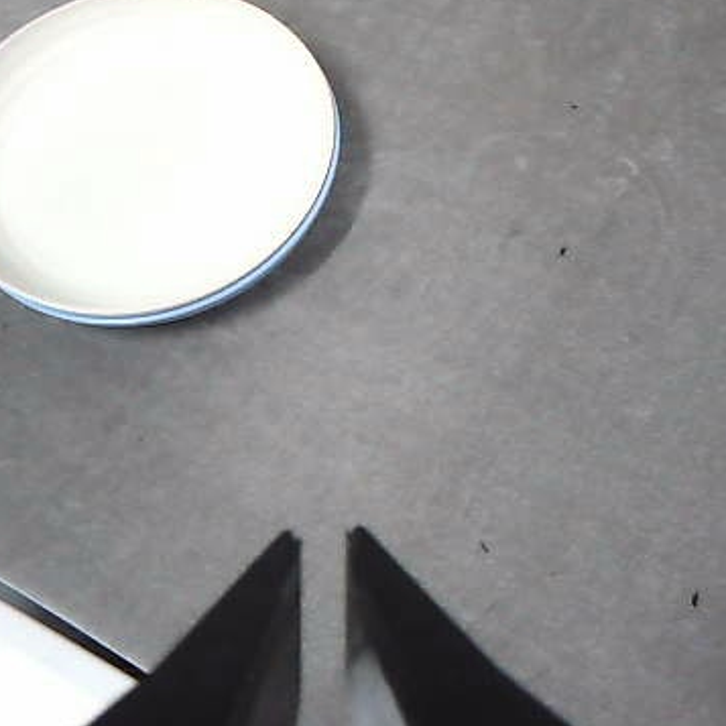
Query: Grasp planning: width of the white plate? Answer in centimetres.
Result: 19.7cm.
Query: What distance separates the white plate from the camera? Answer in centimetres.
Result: 48.7cm.
